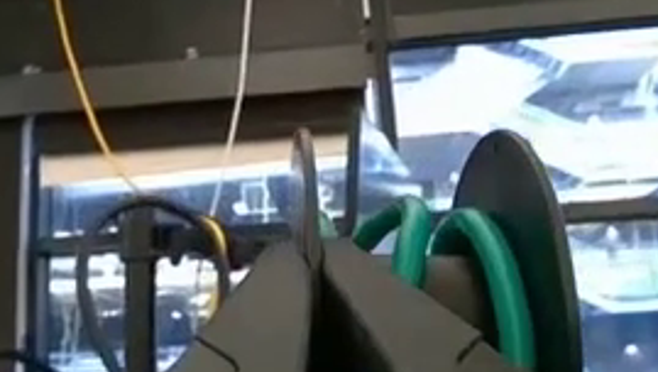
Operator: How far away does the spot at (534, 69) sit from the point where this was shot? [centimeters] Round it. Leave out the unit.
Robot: 354
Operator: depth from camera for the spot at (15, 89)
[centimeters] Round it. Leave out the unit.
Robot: 338
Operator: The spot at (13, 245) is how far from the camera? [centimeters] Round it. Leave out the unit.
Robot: 334
